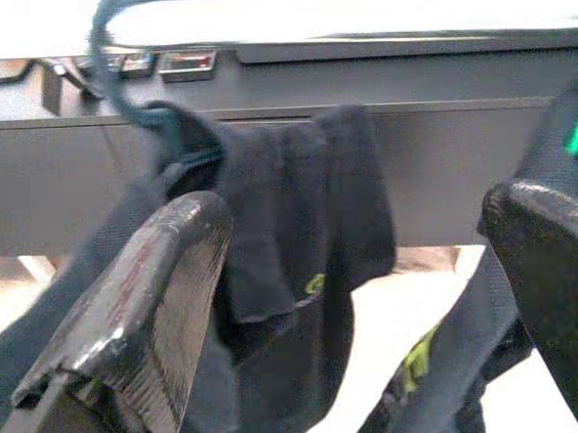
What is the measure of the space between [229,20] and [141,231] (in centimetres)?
12.6

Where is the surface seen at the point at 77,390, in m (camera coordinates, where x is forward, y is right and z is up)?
(0.053, -0.028, -0.023)

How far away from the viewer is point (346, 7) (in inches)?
6.39

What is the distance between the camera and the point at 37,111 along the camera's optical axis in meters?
0.63

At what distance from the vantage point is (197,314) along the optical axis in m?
0.08

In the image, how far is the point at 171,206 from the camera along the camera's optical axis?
85 millimetres

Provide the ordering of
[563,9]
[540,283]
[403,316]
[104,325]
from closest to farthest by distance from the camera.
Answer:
[104,325]
[540,283]
[563,9]
[403,316]

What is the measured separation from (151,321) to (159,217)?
0.03 metres

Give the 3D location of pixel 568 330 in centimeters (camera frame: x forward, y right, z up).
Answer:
(7.3, 5.1, -2.1)

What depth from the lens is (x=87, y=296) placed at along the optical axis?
0.06m

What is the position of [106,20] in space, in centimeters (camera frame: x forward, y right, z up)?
(17.2, -7.6, 8.2)

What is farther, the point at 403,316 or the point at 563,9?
the point at 403,316

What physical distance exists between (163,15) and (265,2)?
1.70 inches

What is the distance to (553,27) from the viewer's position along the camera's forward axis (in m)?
0.15

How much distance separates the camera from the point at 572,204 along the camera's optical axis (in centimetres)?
7.7

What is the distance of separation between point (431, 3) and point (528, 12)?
3.5cm

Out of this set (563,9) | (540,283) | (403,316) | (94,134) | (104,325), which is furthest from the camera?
(403,316)

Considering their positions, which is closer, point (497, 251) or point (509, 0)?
point (497, 251)

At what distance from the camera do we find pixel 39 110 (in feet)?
2.07

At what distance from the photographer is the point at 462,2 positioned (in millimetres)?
155
